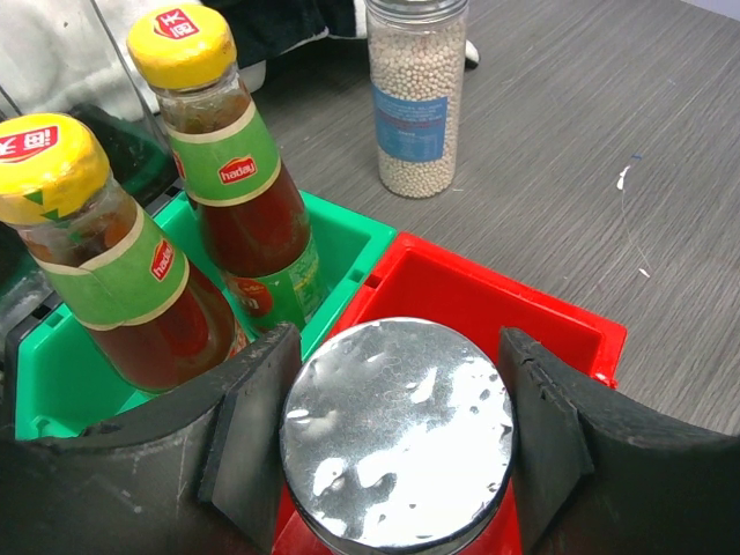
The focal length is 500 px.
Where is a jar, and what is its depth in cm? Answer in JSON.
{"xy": [417, 28], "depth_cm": 26.6}
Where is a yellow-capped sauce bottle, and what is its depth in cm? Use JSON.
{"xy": [148, 305], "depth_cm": 16.9}
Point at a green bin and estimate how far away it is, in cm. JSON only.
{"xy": [69, 390], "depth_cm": 24.7}
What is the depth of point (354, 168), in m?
0.396
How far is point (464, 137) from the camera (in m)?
0.415
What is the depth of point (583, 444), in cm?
7.8
